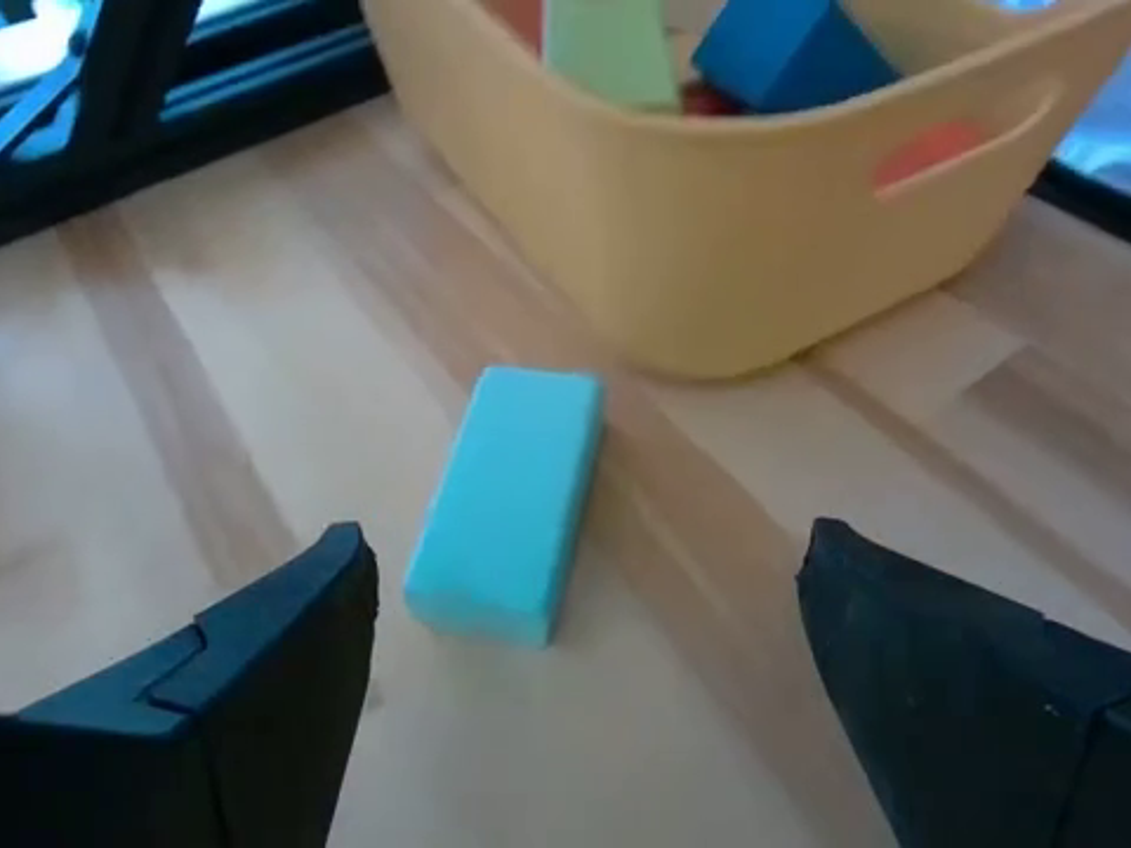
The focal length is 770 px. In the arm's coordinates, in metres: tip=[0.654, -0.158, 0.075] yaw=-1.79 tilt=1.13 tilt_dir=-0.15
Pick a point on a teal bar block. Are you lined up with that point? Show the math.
Teal bar block: pixel (507, 500)
Where the gripper would land if it went straight down: (606, 709)
Error right in the picture ≈ -0.016 m
Error up in the picture ≈ 0.036 m
Picture right, in the arm's axes = (cos(yaw), sin(yaw)) = (cos(-1.79), sin(-1.79)) = (-0.217, -0.976)
Picture up, in the arm's axes = (-sin(yaw), cos(yaw)) = (0.976, -0.217)
Move = error right × picture right + error up × picture up = -0.016 × (-0.217, -0.976) + 0.036 × (0.976, -0.217) = (0.039, 0.008) m
Goal = tip + move = (0.654, -0.158) + (0.039, 0.008) = (0.693, -0.150) m
Distance to move = √(0.039² + 0.008²) = 0.040 m
Lined up (within 0.02 m)? 0.040 ≥ 0.02, so no
